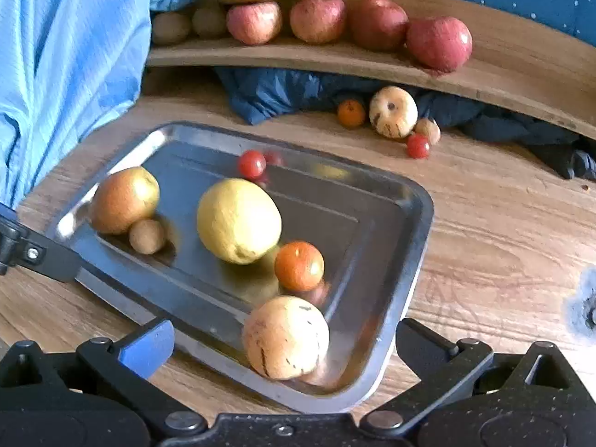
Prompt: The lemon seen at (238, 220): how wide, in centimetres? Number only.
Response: 5.2

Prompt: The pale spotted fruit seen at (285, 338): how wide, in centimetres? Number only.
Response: 4.5

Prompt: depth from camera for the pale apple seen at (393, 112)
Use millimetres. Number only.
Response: 298

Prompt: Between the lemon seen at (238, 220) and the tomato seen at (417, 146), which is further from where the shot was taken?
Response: tomato

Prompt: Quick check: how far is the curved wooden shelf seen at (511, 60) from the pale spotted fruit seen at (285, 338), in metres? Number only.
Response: 0.397

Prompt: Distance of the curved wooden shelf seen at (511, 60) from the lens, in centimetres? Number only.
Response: 30.2

